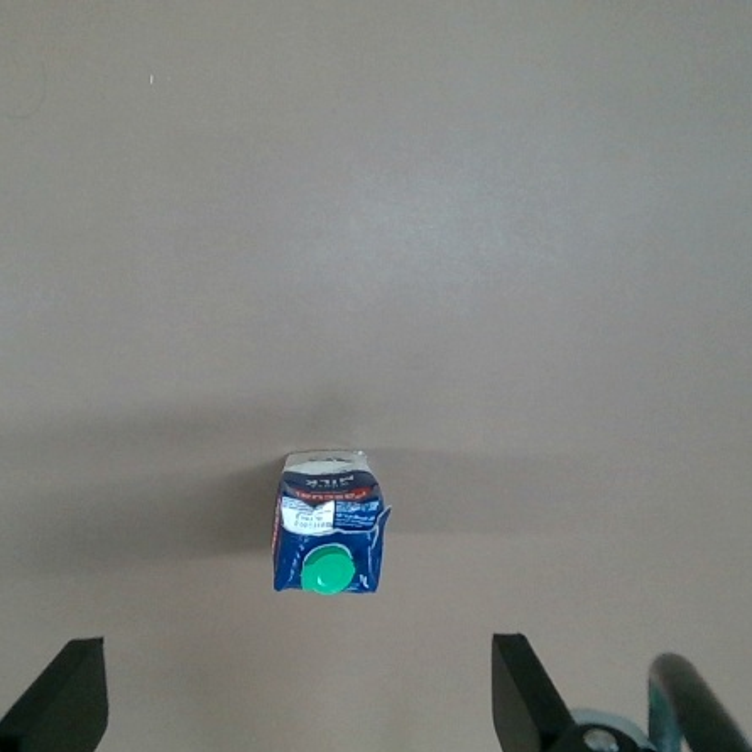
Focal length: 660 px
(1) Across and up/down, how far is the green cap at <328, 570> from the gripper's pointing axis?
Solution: Right by 0.5 centimetres, then down by 7.2 centimetres.
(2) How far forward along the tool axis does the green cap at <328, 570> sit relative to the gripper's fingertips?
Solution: 24.5 centimetres.
